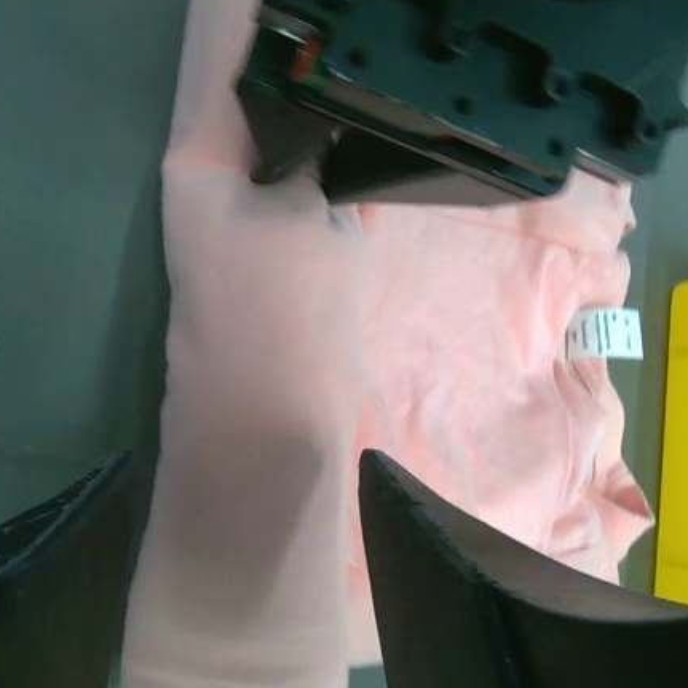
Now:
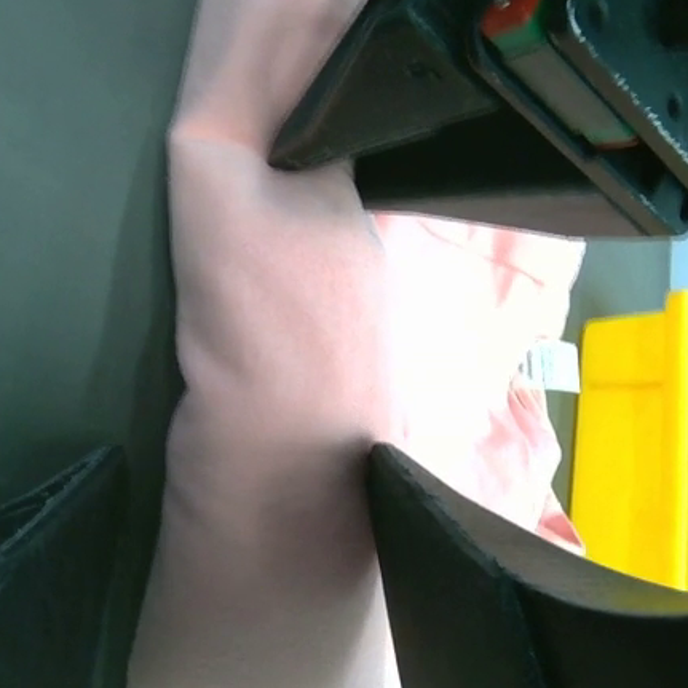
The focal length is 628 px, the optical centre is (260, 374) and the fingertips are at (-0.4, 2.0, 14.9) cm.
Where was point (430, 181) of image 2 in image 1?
[369, 174]
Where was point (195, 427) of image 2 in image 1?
[181, 416]
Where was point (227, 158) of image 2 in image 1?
[206, 177]
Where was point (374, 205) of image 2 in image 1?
[343, 199]
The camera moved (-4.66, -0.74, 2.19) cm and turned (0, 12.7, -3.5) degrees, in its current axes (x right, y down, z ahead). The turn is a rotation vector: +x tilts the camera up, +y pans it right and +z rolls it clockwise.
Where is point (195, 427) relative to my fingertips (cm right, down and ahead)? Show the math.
In image 1: (181, 416)
Lens distortion: small
Without the rotation = (181, 416) rotated by (0, -12.7, 3.5) degrees = (30, 409)
Disparity in x = 30 − 195 = -165 px
Pixels from centre = 30 − 260 = -230 px
Depth = (focal length × move right − pixels from centre × move ahead) ÷ disparity = (628 × (-4.66) − (-230) × 2.19) ÷ (-165) = (-2926.48 − (-503.7)) ÷ (-165) = -2422.78 ÷ (-165) = 14.7 cm
Right of the camera = (x − centre x) × depth ÷ focal length = (195 − 260) × 14.7 ÷ 628 = -1.5 cm
Down from the camera = (y − centre y) × depth ÷ focal length = (427 − 374) × 14.7 ÷ 628 = 1.2 cm
From the fingertips = (right, down, depth) − fingertips = (-1.5, 1.2, 14.7) − (-0.4, 2.0, 14.9) = (-1.1, -0.8, -0.2) cm
If I closed now, would that point be between the fingertips? yes
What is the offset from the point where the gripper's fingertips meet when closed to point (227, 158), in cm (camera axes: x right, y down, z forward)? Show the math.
In image 1: (206, 177)
Lens distortion: small
Without the rotation = (206, 177) rotated by (0, -12.7, 3.5) degrees = (74, 161)
Disparity in x = 74 − 227 = -153 px
Pixels from centre = 74 − 260 = -186 px
Depth = (focal length × move right − pixels from centre × move ahead) ÷ disparity = (628 × (-4.66) − (-186) × 2.19) ÷ (-153) = (-2926.48 − (-407.34)) ÷ (-153) = -2519.14 ÷ (-153) = 16.5 cm
Right of the camera = (x − centre x) × depth ÷ focal length = (227 − 260) × 16.5 ÷ 628 = -0.9 cm
Down from the camera = (y − centre y) × depth ÷ focal length = (158 − 374) × 16.5 ÷ 628 = -5.7 cm
From the fingertips = (right, down, depth) − fingertips = (-0.9, -5.7, 16.5) − (-0.4, 2.0, 14.9) = (-0.5, -7.7, 1.6) cm
If I closed now, would that point be between the fingertips? no
